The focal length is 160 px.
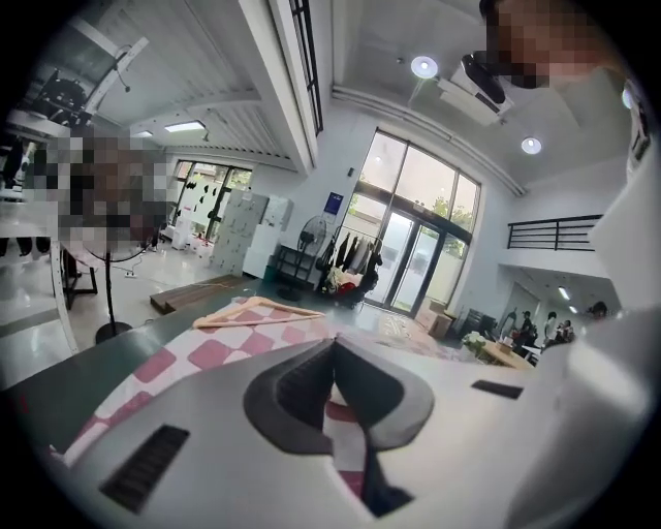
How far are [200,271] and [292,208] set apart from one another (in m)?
2.24

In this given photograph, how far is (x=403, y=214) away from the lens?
3467 mm

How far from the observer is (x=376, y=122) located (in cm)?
299.3

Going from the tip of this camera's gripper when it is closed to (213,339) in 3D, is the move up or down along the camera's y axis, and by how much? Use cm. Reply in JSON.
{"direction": "down", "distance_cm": 11.0}

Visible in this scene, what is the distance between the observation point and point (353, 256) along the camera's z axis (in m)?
3.09

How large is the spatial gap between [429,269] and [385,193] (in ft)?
7.07

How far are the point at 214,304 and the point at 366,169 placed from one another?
12.810 feet

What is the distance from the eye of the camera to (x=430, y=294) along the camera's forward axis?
3631 mm

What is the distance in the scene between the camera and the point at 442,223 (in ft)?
11.26

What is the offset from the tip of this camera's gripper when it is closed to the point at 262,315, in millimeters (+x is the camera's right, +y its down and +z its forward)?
(-218, 107, 335)

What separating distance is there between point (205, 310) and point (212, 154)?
13.824 feet

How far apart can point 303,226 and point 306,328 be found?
2961 millimetres

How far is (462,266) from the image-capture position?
11.554 ft

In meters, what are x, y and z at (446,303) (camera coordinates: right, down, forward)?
(3.162, 1.091, 3.638)

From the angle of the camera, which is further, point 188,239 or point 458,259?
point 458,259

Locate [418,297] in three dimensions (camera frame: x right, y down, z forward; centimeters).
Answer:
(222.8, 85.5, 362.1)

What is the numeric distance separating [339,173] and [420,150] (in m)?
2.43

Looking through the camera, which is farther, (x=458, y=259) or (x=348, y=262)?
(x=458, y=259)

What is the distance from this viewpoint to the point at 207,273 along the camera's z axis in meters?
2.50

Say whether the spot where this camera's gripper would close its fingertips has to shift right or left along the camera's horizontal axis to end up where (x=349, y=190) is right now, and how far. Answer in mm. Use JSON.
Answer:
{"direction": "right", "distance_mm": 391}

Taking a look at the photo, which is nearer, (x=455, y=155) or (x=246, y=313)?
(x=246, y=313)

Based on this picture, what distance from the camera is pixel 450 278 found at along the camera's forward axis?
3.60 m

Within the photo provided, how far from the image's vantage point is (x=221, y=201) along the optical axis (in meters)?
3.47

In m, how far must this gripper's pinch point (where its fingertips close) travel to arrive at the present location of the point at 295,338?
0.34

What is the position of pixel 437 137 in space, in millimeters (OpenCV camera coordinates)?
(2728, -3230, 2888)
